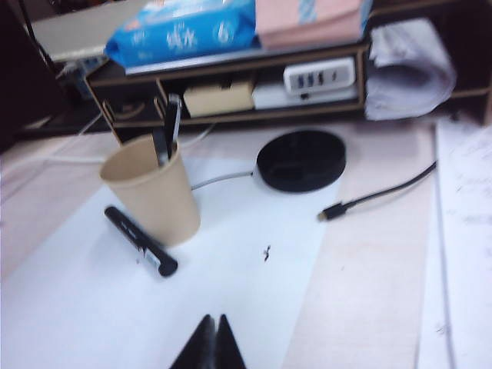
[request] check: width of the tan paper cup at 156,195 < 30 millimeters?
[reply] Nope.
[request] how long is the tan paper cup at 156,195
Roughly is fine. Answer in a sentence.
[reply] The estimate for the length of the tan paper cup at 156,195 is 110 millimeters.
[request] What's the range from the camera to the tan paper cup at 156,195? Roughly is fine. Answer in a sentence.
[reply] In camera coordinates, the tan paper cup at 156,195 has a depth of 302 millimeters.
